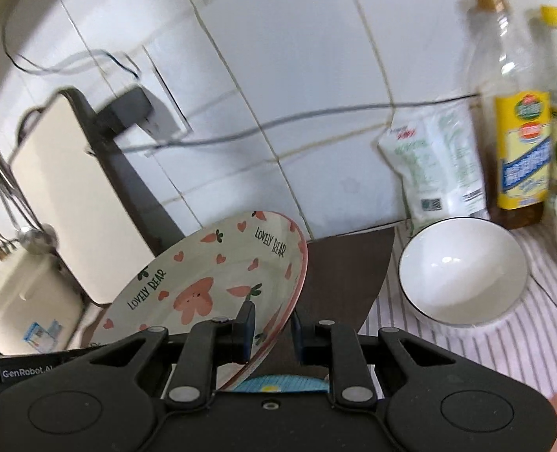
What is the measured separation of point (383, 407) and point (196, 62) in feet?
1.097

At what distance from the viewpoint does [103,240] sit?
41.0 cm

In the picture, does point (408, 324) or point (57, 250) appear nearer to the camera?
point (408, 324)

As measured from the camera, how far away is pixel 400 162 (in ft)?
0.962

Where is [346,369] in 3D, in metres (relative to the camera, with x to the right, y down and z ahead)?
(0.017, 0.036, 0.066)

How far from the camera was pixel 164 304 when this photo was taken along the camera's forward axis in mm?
222

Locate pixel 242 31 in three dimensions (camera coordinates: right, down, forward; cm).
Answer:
(-3.6, -20.1, 25.1)

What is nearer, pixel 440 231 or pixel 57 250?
pixel 440 231

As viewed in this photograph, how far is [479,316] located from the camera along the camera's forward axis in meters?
0.211

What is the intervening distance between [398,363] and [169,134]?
0.348 m

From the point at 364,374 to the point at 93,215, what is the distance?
449 millimetres

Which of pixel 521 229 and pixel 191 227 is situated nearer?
pixel 521 229

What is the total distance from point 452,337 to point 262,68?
32.1cm

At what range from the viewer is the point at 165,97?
304 mm

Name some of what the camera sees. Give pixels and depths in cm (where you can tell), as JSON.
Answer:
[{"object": "blue patterned dish", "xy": [279, 384], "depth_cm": 21.4}, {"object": "striped cloth", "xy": [511, 345], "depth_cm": 17.8}, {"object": "power cable", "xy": [276, 122]}, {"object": "white pouch", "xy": [436, 168], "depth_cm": 27.4}]

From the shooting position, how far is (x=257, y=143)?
0.334m

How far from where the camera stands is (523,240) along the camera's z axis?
0.801ft

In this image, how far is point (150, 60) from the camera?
0.277 meters
